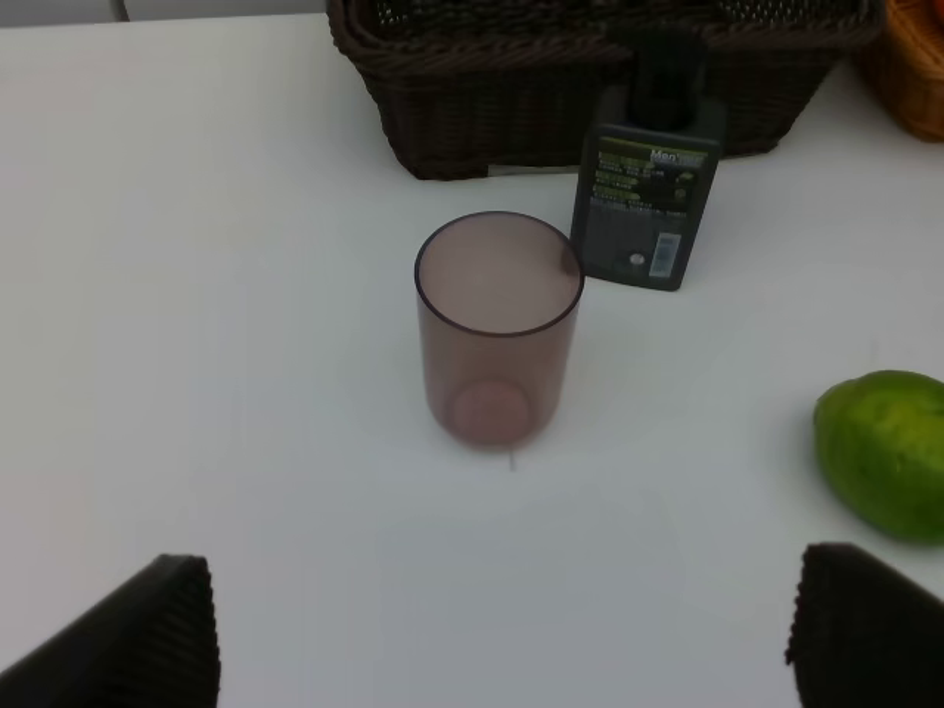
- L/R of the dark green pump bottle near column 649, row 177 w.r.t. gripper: Right
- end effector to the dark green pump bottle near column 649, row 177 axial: 32cm
